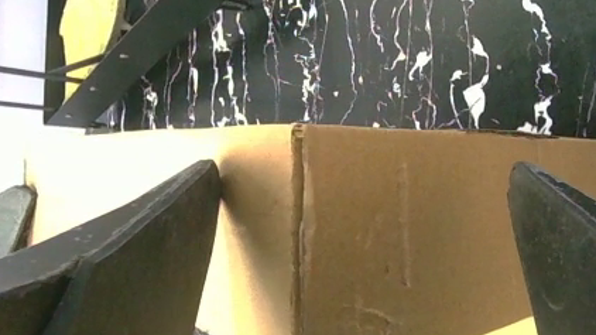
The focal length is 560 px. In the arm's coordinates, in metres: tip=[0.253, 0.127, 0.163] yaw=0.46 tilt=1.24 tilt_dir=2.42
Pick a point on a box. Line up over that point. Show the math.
Box: pixel (366, 257)
Where the gripper would land: (363, 174)
Gap right in the image ≈ 0.009 m
Gap up in the image ≈ -0.021 m
Image right, in the arm's axes = (cos(yaw), sin(yaw)) = (cos(0.46), sin(0.46)) = (0.896, 0.444)
Image up, in the arm's axes = (-sin(yaw), cos(yaw)) = (-0.444, 0.896)
Move = gap right × image right + gap up × image up = 0.009 × (0.896, 0.444) + (-0.021) × (-0.444, 0.896) = (0.017, -0.015) m
Target = tip + move = (0.253, 0.127) + (0.017, -0.015) = (0.270, 0.112) m
Distance to move = √(0.017² + (-0.015)²) = 0.023 m
Already lined up (within 0.02 m)? 0.023 ≥ 0.02, so no
